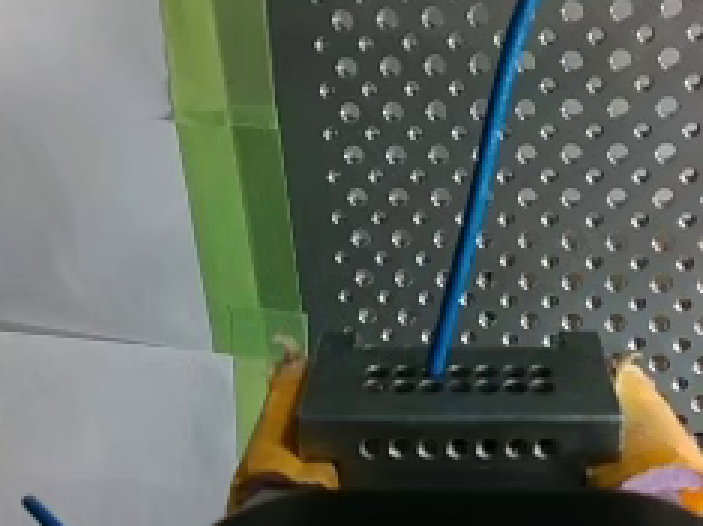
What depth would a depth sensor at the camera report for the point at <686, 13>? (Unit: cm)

35.6cm.

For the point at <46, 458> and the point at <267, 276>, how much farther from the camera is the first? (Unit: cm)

8.8cm.

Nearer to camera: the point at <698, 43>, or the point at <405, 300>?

The point at <698, 43>.

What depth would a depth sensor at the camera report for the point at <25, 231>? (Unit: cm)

48.2cm.

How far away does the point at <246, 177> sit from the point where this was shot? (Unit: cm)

43.4cm.

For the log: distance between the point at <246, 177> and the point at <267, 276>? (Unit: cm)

5.0cm.

